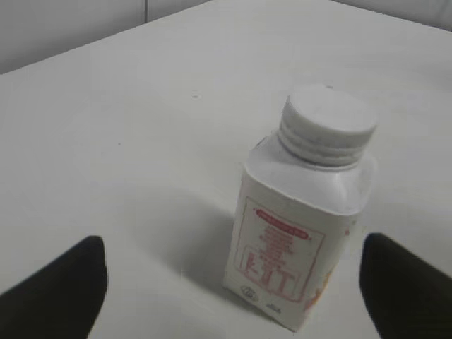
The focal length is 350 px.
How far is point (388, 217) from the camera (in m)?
0.279
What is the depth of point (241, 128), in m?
0.340
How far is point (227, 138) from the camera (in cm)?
32.6
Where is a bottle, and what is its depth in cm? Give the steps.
Location: (296, 247)
Edges: (243, 171), (353, 229)
Size in pixels = √((353 − 243)² + (229 − 171)²) = 124 px
True size ≈ 5.9 cm
Distance from the camera = focal length × true size / size in pixels = 350 × 5.9 / 124 = 16.7 cm
